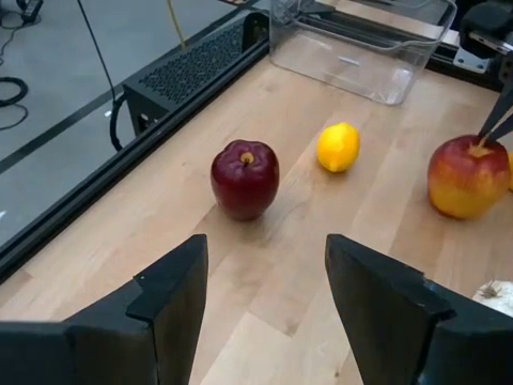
The apple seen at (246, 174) vs the lemon: smaller in real life is the lemon.
With the apple as the reference, the lemon lies to the right in the picture.
